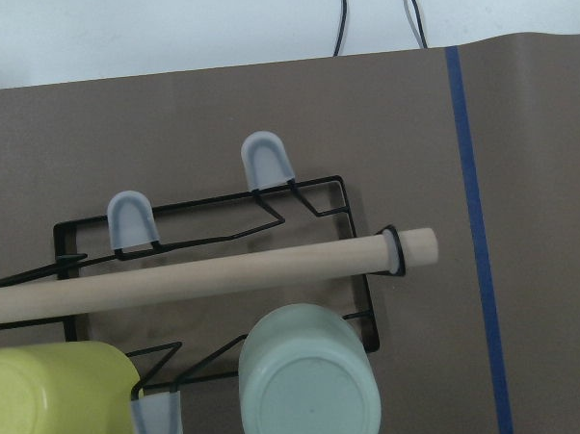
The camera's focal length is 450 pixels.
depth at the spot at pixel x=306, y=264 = 16.9 cm
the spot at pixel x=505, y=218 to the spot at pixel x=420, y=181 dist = 7.0 cm
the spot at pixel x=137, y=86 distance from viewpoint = 37.4 cm
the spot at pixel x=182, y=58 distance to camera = 48.7 cm
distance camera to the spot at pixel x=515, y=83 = 35.7 cm
